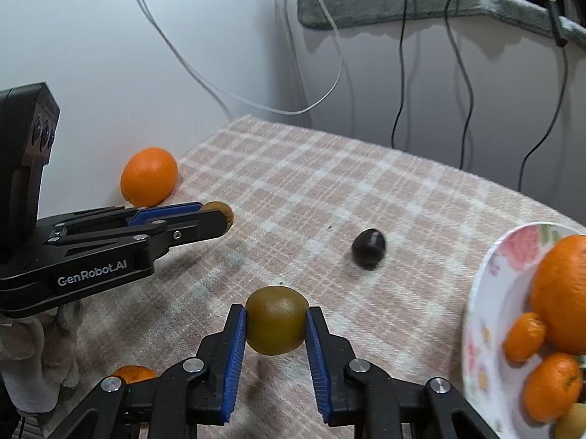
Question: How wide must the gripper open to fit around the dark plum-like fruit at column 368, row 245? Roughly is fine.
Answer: 3 cm.

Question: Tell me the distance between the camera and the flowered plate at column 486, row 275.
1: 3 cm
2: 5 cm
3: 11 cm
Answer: 3: 11 cm

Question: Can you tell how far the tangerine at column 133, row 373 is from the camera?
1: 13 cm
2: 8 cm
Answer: 1: 13 cm

